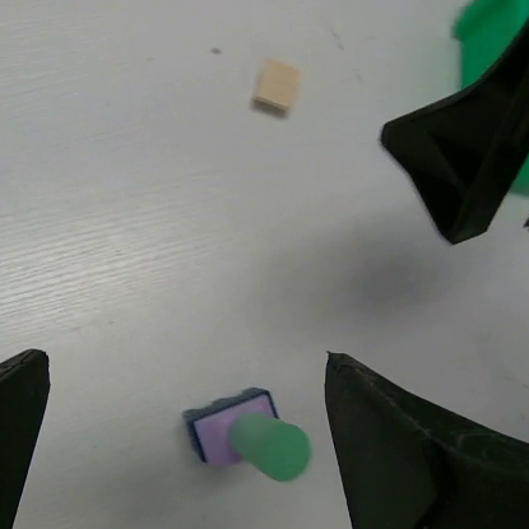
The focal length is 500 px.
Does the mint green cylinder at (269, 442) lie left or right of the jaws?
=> right
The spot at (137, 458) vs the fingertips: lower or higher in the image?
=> lower
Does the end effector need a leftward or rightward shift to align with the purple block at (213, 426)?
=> right
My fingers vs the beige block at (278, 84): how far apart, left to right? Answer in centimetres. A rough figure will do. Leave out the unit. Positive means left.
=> -6
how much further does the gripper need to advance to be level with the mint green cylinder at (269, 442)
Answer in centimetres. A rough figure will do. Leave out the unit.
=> 3
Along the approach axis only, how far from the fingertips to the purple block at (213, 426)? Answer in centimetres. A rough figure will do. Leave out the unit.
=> 6
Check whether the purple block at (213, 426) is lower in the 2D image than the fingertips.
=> yes
